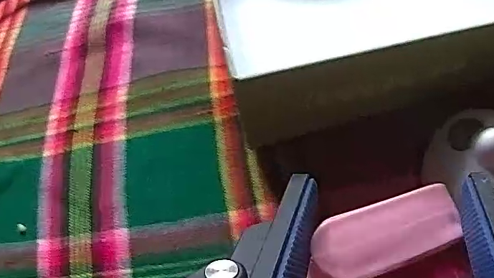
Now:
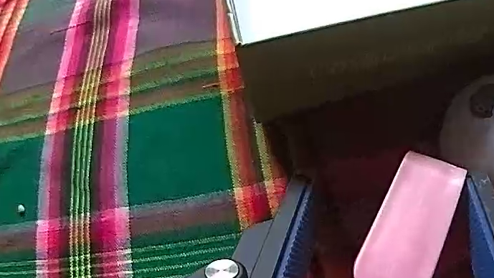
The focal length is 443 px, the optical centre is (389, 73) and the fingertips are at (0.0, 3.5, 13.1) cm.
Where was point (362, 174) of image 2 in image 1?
[349, 200]
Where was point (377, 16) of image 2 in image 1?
[365, 52]
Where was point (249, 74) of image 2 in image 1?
[243, 103]
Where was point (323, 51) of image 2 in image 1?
[313, 83]
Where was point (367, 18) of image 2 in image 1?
[355, 54]
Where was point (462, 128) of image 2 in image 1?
[441, 160]
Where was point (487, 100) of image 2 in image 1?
[465, 134]
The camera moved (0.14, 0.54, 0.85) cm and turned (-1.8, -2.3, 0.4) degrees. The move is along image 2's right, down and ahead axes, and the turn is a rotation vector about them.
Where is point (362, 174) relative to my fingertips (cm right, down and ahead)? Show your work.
Same point in image 1: (349, 200)
Lens distortion: too large to triangulate
Depth ≈ 13.4 cm
Right of the camera = (x - centre x) · depth / focal length = (362 - 389) · 13.4 / 443 = -0.8 cm
Down from the camera = (y - centre y) · depth / focal length = (174 - 73) · 13.4 / 443 = 3.1 cm
From the fingertips = (right, down, depth) - fingertips = (-0.8, 3.1, 13.4) - (0.0, 3.5, 13.1) = (-0.8, -0.4, 0.3) cm
Between the fingers? yes
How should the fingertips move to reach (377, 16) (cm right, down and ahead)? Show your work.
Same point in image 1: (365, 52)
Lens distortion: small
Without the rotation = (365, 52) rotated by (1.8, 2.3, -0.4) degrees = (383, 38)
Shift in y = 38 - 16 = 22 px
Pixels from centre = 38 - 73 = -35 px
Depth = (focal length · move down - pixels from centre · move ahead) / shift = (443 · 0.54 - (-35) · 0.85) / 22 = (239.22 - (-29.75)) / 22 = 268.97 / 22 = 12.2 cm
Right of the camera = (x - centre x) · depth / focal length = (377 - 389) · 12.2 / 443 = -0.3 cm
Down from the camera = (y - centre y) · depth / focal length = (16 - 73) · 12.2 / 443 = -1.6 cm
From the fingertips = (right, down, depth) - fingertips = (-0.3, -1.6, 12.2) - (0.0, 3.5, 13.1) = (-0.3, -5.1, -0.9) cm
Between the fingers? no
